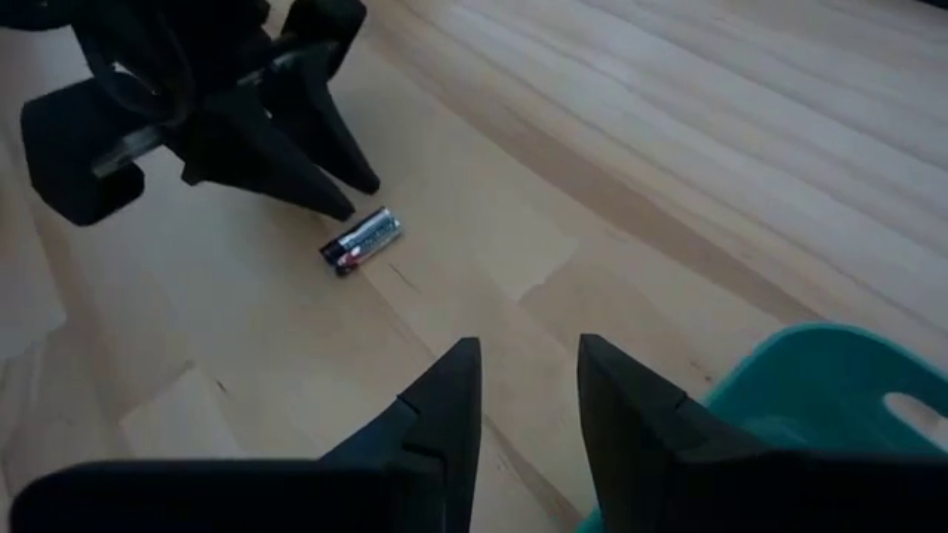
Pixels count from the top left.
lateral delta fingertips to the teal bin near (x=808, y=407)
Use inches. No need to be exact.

right 4

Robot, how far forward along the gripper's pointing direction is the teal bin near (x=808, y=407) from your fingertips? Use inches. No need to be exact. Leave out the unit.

2

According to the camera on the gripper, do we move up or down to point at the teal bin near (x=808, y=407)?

down

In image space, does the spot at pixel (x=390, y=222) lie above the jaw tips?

yes

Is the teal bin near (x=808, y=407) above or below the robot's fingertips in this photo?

below

